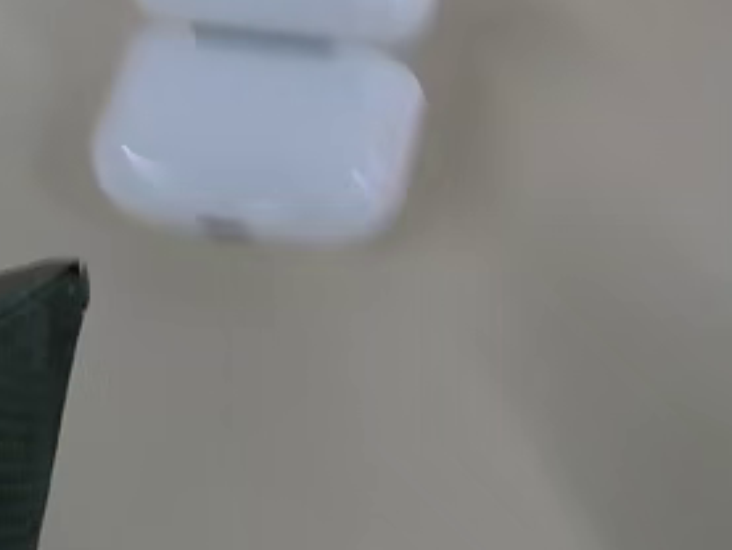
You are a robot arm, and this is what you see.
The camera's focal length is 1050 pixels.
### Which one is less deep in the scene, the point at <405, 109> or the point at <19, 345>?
point at <19, 345>

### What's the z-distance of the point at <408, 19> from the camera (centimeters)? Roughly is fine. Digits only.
17

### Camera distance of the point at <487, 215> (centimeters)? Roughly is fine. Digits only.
16

